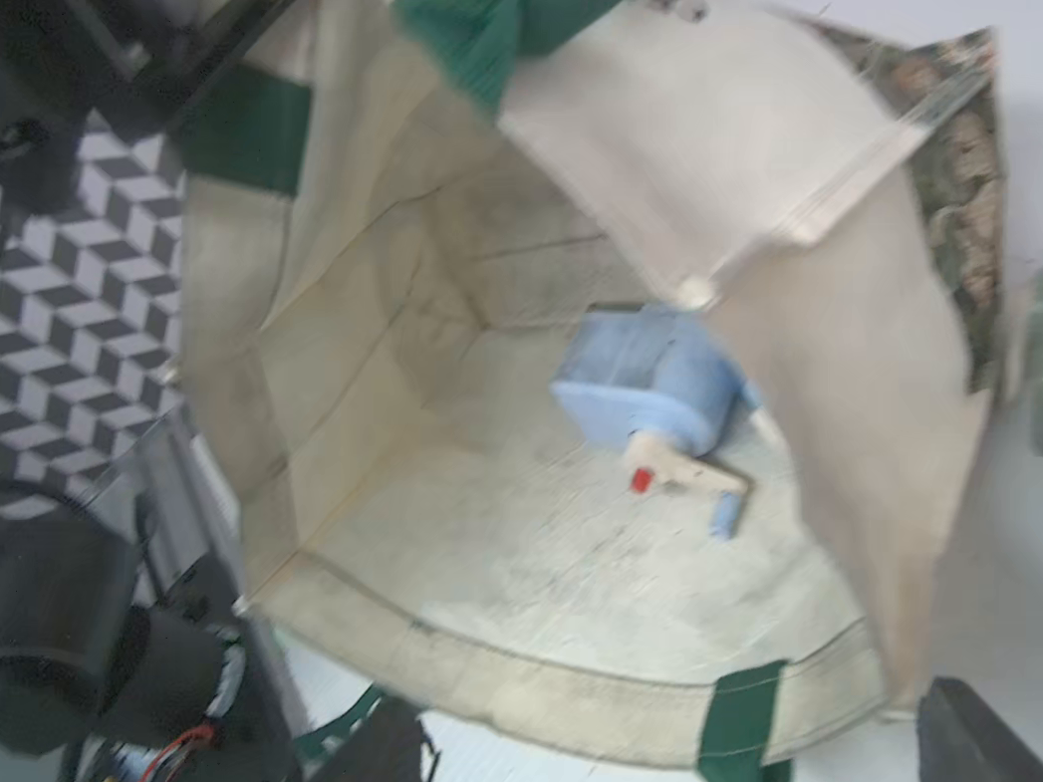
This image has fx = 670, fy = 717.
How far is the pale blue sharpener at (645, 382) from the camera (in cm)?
30.2
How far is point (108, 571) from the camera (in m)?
0.318
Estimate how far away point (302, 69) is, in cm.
20.6
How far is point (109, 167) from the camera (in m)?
0.524
